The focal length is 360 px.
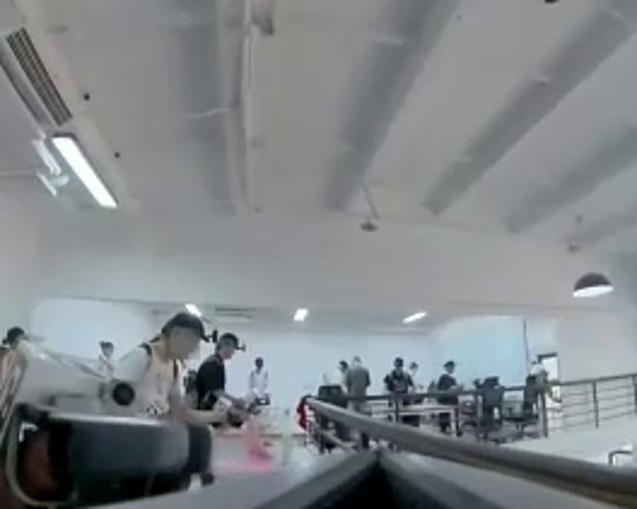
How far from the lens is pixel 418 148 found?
12.375ft

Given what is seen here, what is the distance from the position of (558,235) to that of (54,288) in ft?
22.80

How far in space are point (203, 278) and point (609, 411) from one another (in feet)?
20.22

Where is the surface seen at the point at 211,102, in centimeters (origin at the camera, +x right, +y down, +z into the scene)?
(-96.2, -132.2, 311.8)

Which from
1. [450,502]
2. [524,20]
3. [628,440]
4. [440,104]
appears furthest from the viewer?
[628,440]

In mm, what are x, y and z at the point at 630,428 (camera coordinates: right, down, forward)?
(4628, 2642, 3869)

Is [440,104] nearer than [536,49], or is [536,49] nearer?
[536,49]

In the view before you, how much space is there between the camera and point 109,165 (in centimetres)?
366.4

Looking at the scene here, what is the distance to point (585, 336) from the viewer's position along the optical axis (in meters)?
4.54

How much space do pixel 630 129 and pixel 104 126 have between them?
5360 mm

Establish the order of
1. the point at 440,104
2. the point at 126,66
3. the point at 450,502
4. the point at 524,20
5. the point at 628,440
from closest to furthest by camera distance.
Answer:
the point at 450,502 → the point at 524,20 → the point at 126,66 → the point at 440,104 → the point at 628,440

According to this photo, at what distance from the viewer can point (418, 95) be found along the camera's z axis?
2914 millimetres

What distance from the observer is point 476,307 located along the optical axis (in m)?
4.66

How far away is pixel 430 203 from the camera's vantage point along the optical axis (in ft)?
15.78

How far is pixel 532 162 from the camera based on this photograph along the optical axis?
12.281ft

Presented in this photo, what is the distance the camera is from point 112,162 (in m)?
3.67

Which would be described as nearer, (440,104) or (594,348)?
(440,104)

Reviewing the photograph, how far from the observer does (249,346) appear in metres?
4.76

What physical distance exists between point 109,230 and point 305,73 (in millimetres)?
3098

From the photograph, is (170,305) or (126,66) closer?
(126,66)

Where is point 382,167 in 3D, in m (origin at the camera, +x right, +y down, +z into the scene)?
(0.710, -1.003, 4.080)

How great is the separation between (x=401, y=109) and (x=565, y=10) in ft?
5.22

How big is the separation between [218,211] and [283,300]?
1395mm
